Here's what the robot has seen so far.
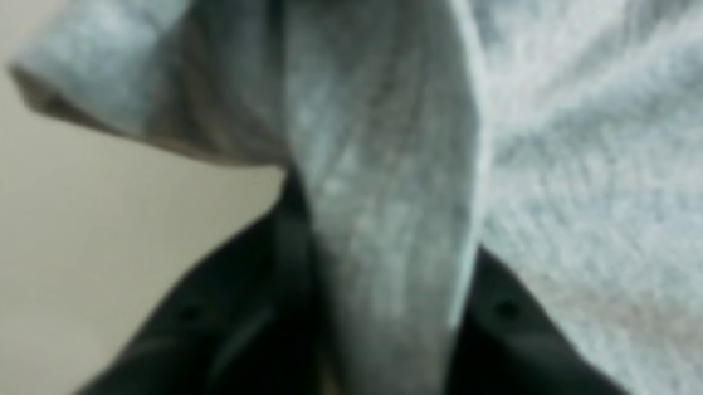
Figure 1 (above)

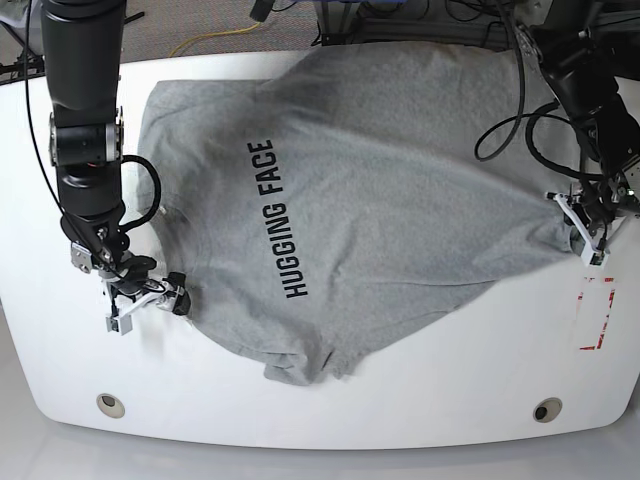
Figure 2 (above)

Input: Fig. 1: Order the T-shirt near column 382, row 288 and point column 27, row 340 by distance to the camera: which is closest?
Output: the T-shirt near column 382, row 288
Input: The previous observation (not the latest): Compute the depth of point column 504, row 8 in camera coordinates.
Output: 120 millimetres
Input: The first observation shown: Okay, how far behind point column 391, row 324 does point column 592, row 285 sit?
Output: 50 millimetres
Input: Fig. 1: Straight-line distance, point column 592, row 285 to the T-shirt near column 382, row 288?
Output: 67 millimetres
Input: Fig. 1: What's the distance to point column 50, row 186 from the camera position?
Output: 160 millimetres
